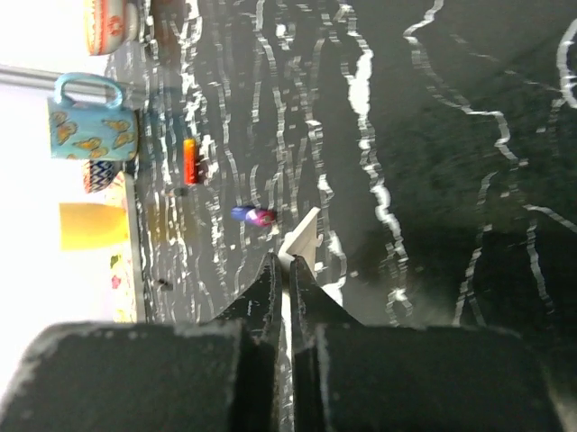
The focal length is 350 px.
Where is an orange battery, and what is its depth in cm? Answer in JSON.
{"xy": [189, 146], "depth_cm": 34.2}
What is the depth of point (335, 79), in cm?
18.3
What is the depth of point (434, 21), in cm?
13.7
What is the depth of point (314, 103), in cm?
19.9
